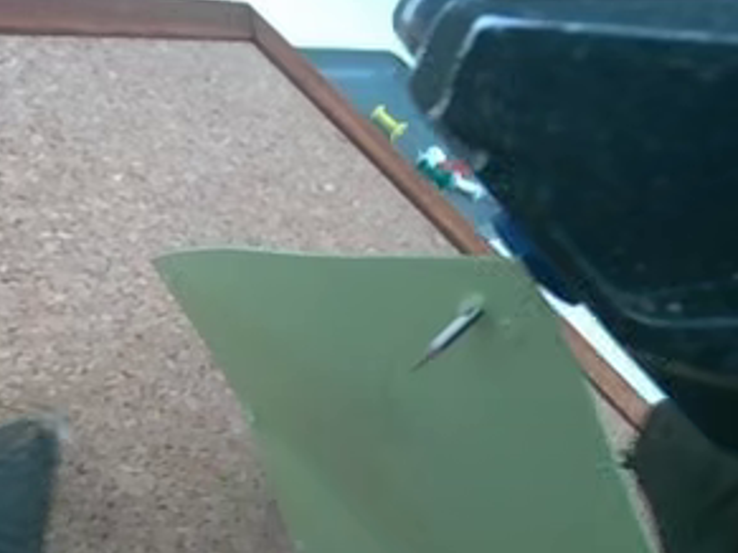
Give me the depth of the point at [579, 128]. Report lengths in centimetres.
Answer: Somewhere near 5.6 cm.
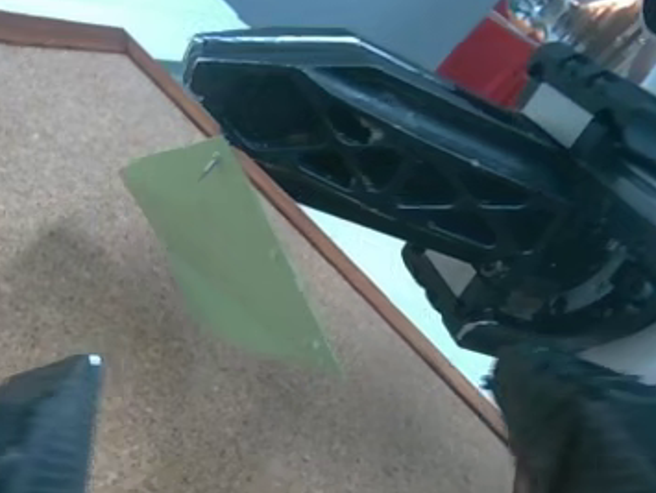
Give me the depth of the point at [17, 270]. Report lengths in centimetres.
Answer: Somewhere near 17.9 cm.
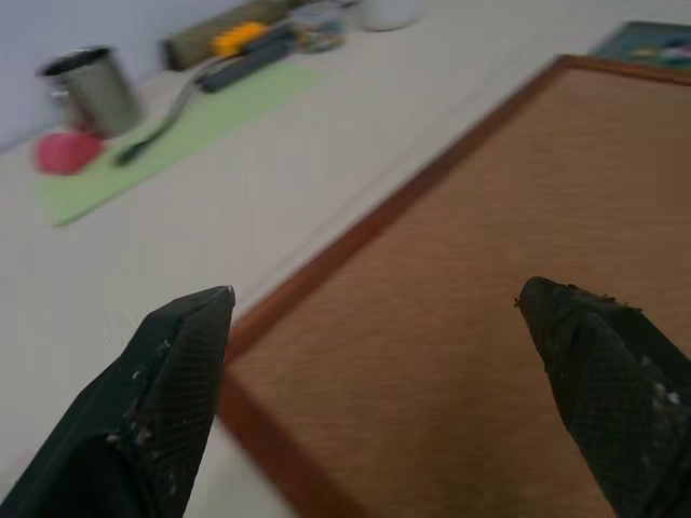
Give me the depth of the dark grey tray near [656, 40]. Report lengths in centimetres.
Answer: Somewhere near 38.8 cm.
